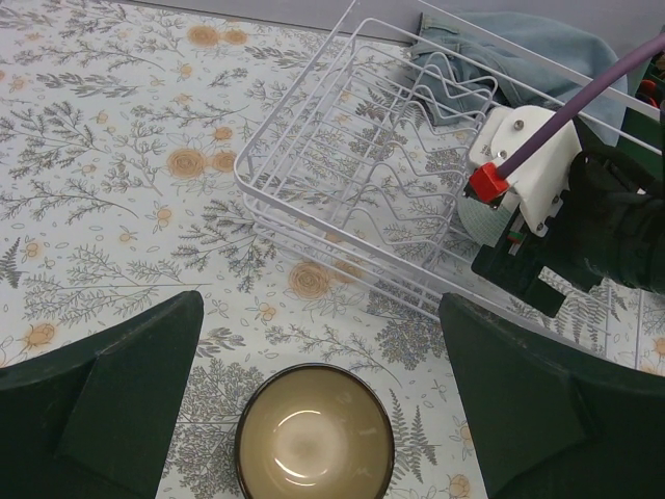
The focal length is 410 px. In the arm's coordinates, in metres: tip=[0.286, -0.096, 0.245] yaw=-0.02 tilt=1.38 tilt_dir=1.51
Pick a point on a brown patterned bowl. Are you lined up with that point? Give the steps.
Brown patterned bowl: at (315, 431)
Spot straight below the gripper: (275, 386)
Error right in the picture: about 0.041 m
Error up in the picture: about -0.025 m
Picture right, in the arm's axes = (cos(yaw), sin(yaw)) = (cos(-0.02), sin(-0.02)) = (1.000, -0.020)
Picture up, in the arm's axes = (-sin(yaw), cos(yaw)) = (0.020, 1.000)
Move = error right * picture right + error up * picture up = 0.041 * (1.000, -0.020) + (-0.025) * (0.020, 1.000) = (0.041, -0.026) m
Goal = tip + move = (0.286, -0.096) + (0.041, -0.026) = (0.327, -0.122) m
Distance to move = sqrt(0.041^2 + (-0.026)^2) = 0.049 m
Lined up (within 0.02 m)? 0.049 >= 0.02, so no
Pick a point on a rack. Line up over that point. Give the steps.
Rack: at (349, 179)
Spot straight below the gripper: (275, 386)
Error right in the picture: about 0.074 m
Error up in the picture: about 0.235 m
Picture right, in the arm's axes = (cos(yaw), sin(yaw)) = (cos(-0.02), sin(-0.02)) = (1.000, -0.020)
Picture up, in the arm's axes = (-sin(yaw), cos(yaw)) = (0.020, 1.000)
Move = error right * picture right + error up * picture up = 0.074 * (1.000, -0.020) + 0.235 * (0.020, 1.000) = (0.079, 0.234) m
Goal = tip + move = (0.286, -0.096) + (0.079, 0.234) = (0.365, 0.138) m
Distance to move = sqrt(0.079^2 + 0.234^2) = 0.247 m
Lined up before the move (within 0.02 m)? 0.247 >= 0.02, so no
